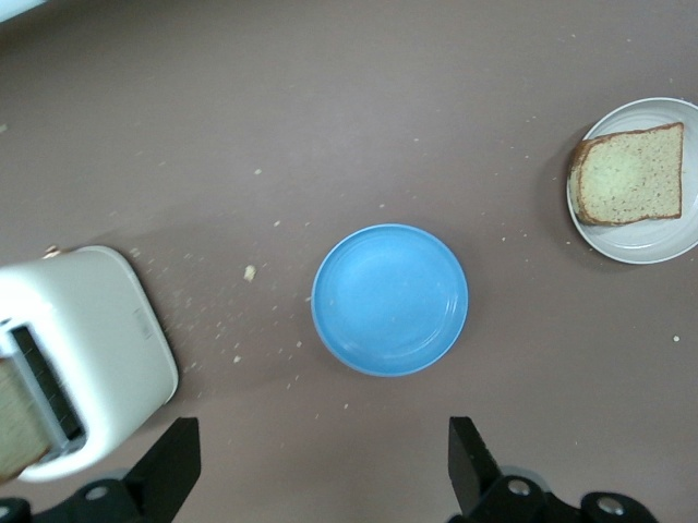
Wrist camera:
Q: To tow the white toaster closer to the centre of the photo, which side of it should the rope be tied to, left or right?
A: Right.
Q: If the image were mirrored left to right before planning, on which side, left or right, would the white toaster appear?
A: Right.
